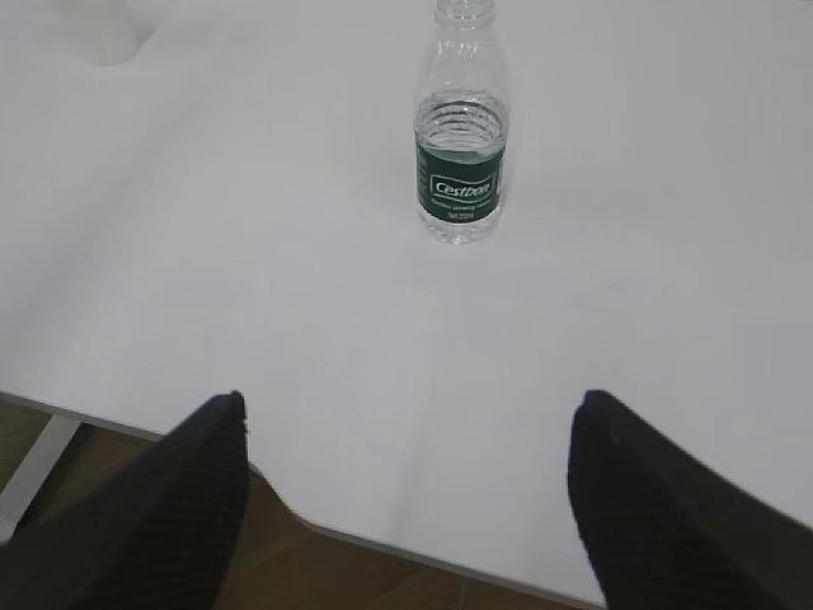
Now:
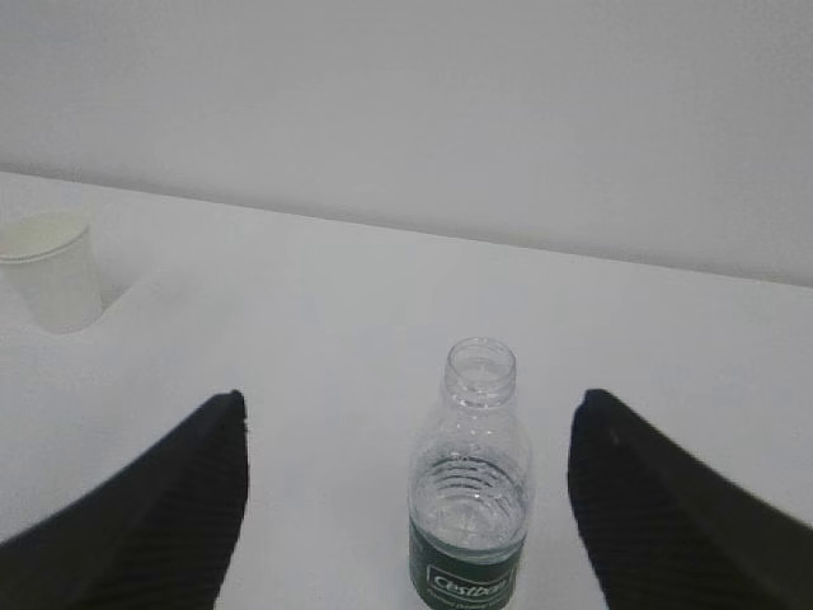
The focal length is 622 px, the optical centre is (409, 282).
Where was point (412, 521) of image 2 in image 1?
[417, 143]
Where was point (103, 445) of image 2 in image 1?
[165, 141]
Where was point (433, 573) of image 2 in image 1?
[435, 181]
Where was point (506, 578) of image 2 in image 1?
[489, 182]
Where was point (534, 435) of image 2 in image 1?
[520, 119]
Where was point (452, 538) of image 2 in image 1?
[448, 143]
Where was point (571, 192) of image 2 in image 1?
out of view
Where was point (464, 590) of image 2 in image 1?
[458, 191]
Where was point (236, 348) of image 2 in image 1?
[262, 70]
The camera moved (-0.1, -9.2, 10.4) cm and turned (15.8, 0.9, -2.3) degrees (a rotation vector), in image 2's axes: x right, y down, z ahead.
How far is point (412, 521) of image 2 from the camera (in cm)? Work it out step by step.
In image 1: (417, 143)
Lens distortion: small
With the camera's turn undone = (417, 143) rotated by (-15.8, -0.9, 2.3) degrees = (409, 317)
Shift in y = 317 - 521 = -204 px
Pixels from centre = 317 - 282 = 35 px
Depth = (focal length * move down - pixels from centre * move ahead) / shift = (622 * (-9.2) - 35 * 10.4) / (-204) = (-5722.4 - 364) / (-204) = -6086.4 / (-204) = 29.8 cm
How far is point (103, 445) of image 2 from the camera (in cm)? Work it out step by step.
In image 1: (165, 141)
Lens distortion: small
With the camera's turn undone = (165, 141) rotated by (-15.8, -0.9, 2.3) degrees = (162, 305)
Shift in y = 305 - 445 = -140 px
Pixels from centre = 305 - 282 = 23 px
Depth = (focal length * move down - pixels from centre * move ahead) / shift = (622 * (-9.2) - 23 * 10.4) / (-140) = (-5722.4 - 239.2) / (-140) = -5961.6 / (-140) = 42.6 cm
